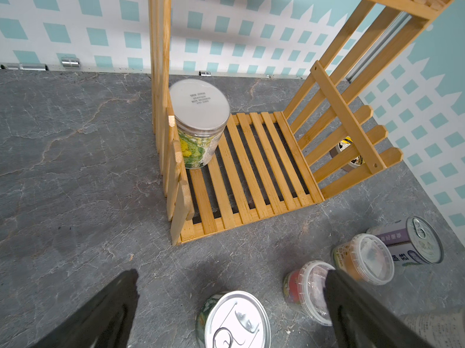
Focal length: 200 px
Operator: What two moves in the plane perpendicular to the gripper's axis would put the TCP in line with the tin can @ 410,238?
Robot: right by 29.8 centimetres / down by 15.2 centimetres
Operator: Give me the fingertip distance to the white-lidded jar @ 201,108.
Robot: ~21.1 centimetres
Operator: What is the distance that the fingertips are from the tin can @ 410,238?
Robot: ~38.0 centimetres
